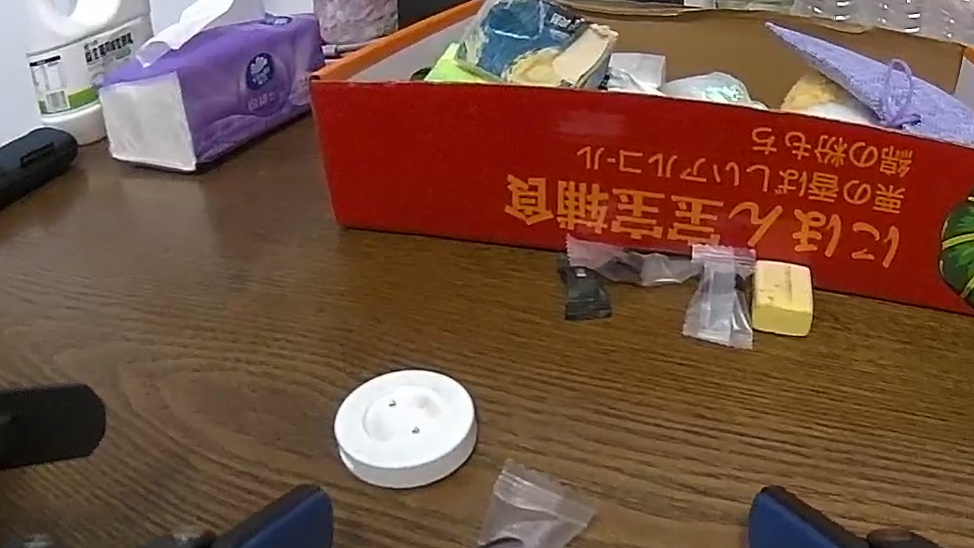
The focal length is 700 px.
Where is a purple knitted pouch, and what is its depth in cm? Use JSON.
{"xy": [888, 96], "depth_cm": 25.4}
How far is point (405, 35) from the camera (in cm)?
33.8
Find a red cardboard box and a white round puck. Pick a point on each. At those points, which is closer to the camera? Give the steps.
Red cardboard box: pixel (692, 208), depth ≈ 25.5 cm
White round puck: pixel (405, 428), depth ≈ 19.2 cm
Comparison: 19.2 < 25.5
Closer: white round puck
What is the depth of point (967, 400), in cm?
20.7
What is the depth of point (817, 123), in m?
0.220
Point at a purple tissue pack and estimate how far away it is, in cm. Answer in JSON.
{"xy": [212, 96], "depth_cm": 37.2}
